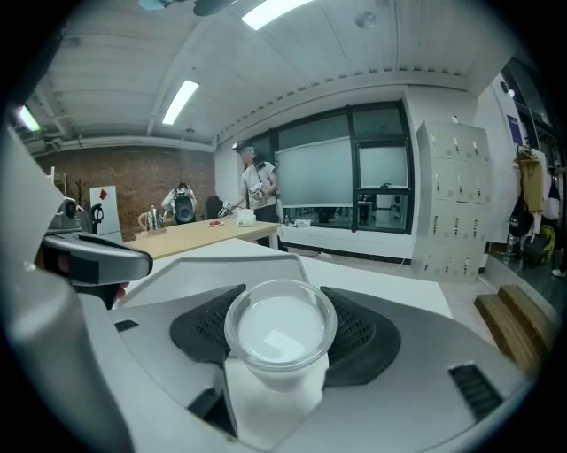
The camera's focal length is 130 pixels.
- Let me know whether the spot at (312, 275) is farther from the camera than 0.6 m.
- No
- How far away from the viewer does the spot at (287, 199) sit?
- About 2.96 m
- Work out how far the spot at (305, 112) is from the camera's viewpoint.
- About 2.15 m
